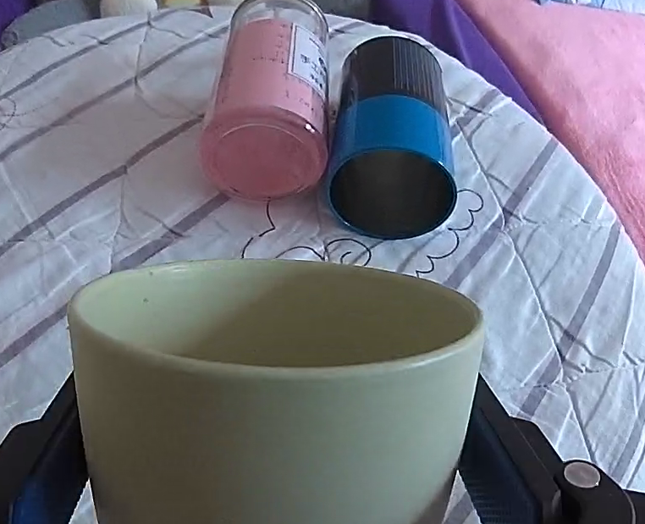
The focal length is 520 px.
Camera distance of the point at (x=168, y=471)?
A: 20.3 centimeters
B: 11.9 centimeters
C: 4.1 centimeters
D: 7.0 centimeters
=> D
Please tell me the depth of the point at (x=535, y=48) as seen from the camera.
A: 295.5 centimeters
B: 71.0 centimeters
C: 144.9 centimeters
D: 602.7 centimeters
=> B
Could you estimate how far the point at (x=460, y=100) is from the camera?
A: 67.9 centimeters
B: 18.5 centimeters
C: 35.5 centimeters
=> C
Report the depth value at the point at (x=516, y=234).
A: 7.2 centimeters
B: 28.9 centimeters
C: 57.8 centimeters
D: 14.4 centimeters
=> B
I'd like the distance from the camera to the point at (x=543, y=189).
A: 19.9 centimeters
B: 12.6 centimeters
C: 31.3 centimeters
D: 8.0 centimeters
=> C
What's the camera depth reading for the point at (x=536, y=180)?
A: 31.6 centimeters
B: 274.1 centimeters
C: 133.4 centimeters
D: 64.9 centimeters
=> A
